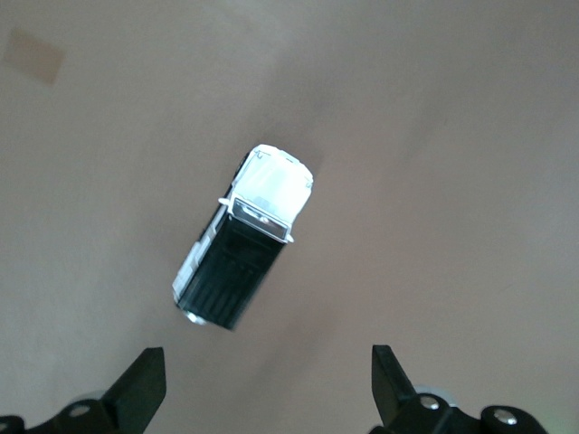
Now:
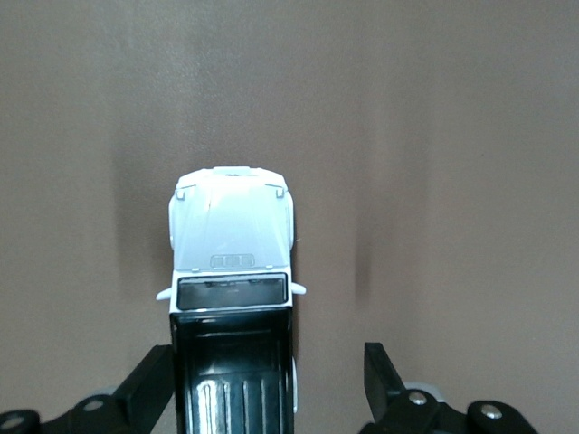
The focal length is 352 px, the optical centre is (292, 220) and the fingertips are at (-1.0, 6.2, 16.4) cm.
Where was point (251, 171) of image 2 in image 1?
[299, 164]
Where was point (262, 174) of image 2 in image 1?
[304, 170]
